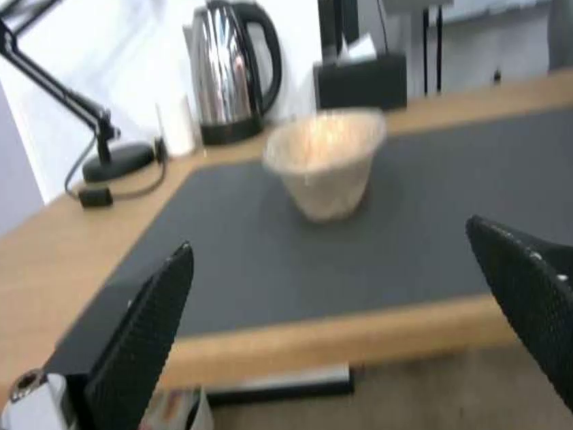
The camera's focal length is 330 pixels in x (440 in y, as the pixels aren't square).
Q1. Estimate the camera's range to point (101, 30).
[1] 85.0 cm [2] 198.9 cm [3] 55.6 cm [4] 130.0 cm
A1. 1

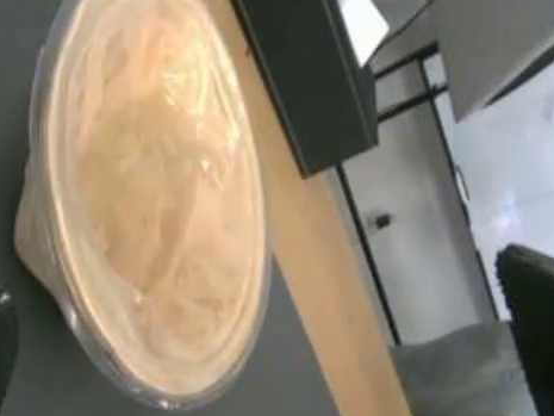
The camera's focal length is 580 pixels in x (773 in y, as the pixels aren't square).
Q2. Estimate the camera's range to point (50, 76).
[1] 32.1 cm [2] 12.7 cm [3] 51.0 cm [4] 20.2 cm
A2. 4

